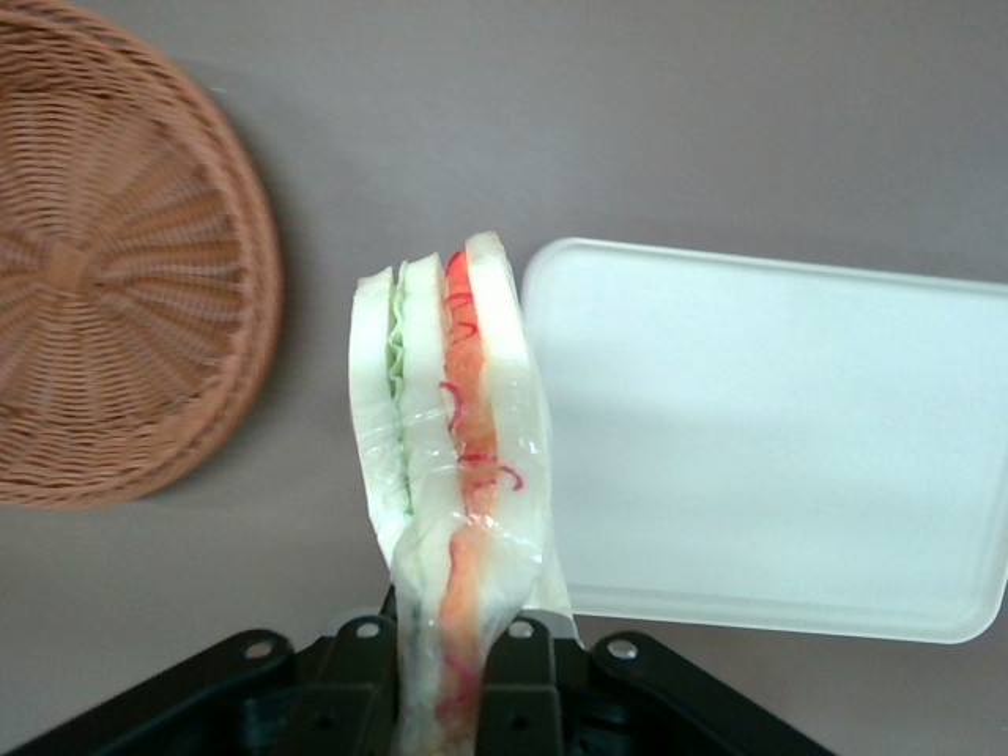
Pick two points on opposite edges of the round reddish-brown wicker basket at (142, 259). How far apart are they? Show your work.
True size ≈ 26.0 cm
Edge pixels: (140, 41), (140, 495)
Size in the image = 495 - 41 = 454 px
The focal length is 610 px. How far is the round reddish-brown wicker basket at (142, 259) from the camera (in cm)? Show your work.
Depth = focal length * true size / size in the image = 610 * 26.0 / 454 = 34.9 cm
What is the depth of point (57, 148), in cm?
37.7
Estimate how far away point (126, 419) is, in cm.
41.0
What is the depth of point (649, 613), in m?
0.455
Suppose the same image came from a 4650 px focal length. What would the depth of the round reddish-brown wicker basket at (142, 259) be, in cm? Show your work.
Depth = focal length * true size / size in the image = 4650 * 26.0 / 454 = 266.3 cm
